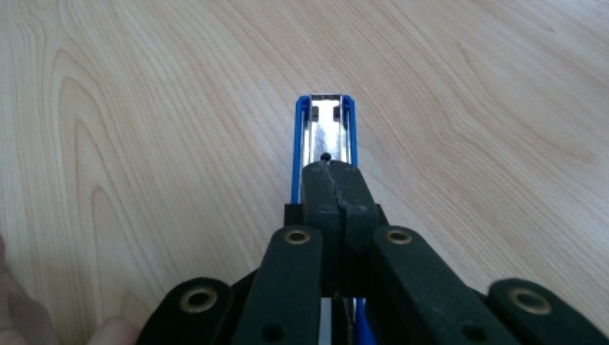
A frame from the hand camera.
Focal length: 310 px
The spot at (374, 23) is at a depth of 210mm.
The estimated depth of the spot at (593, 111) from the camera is 170mm.
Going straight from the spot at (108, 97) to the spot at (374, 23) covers 176mm.
